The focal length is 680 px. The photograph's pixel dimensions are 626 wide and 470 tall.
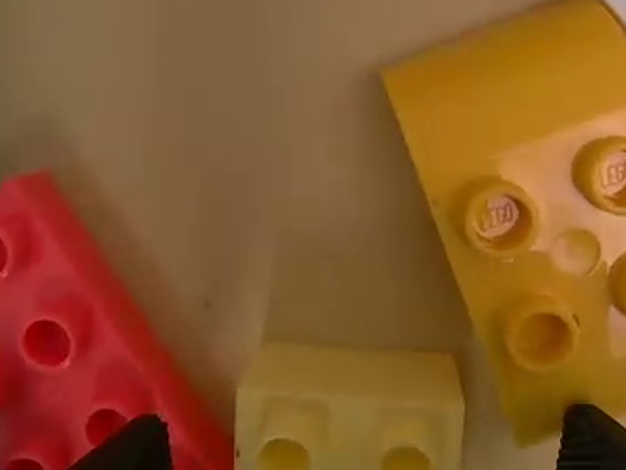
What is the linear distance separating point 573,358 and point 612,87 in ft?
0.122

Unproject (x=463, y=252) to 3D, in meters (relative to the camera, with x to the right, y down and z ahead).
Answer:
(0.021, 0.002, 0.092)

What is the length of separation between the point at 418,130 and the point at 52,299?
6.3 cm

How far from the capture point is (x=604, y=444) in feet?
0.256

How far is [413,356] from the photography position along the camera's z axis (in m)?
0.113

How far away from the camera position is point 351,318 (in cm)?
11.5

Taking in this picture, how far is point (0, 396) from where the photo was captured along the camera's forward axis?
11.1cm

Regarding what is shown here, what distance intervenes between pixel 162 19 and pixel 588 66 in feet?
0.217

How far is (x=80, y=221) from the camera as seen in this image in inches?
4.63

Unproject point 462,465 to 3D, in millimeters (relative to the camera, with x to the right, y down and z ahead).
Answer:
(26, 40, 118)

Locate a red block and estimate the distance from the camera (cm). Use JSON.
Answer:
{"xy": [54, 335], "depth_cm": 11.0}

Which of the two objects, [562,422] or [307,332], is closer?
[562,422]

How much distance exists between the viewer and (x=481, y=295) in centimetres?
9.3

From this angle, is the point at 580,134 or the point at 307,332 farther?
the point at 307,332

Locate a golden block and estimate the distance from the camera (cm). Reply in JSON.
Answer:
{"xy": [557, 214], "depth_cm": 8.9}

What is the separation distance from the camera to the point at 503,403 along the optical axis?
9.6 cm

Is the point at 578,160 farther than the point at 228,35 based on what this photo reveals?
No

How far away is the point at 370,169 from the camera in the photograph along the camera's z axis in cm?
11.0

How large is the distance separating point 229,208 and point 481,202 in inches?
1.75
